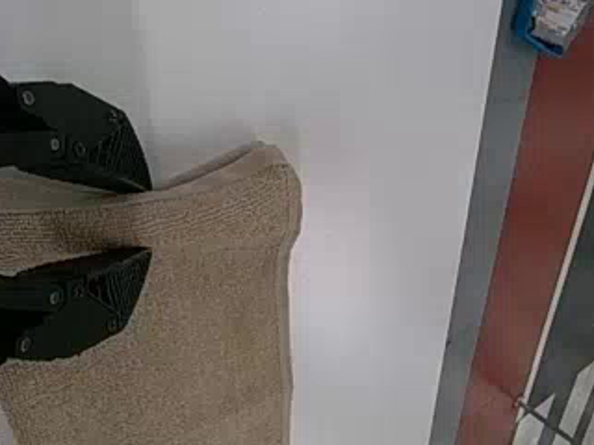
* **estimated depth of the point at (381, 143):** 28.4 cm
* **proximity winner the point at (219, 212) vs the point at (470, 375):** The point at (219, 212)
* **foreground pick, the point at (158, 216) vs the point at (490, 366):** The point at (158, 216)
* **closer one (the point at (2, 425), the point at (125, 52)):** The point at (125, 52)
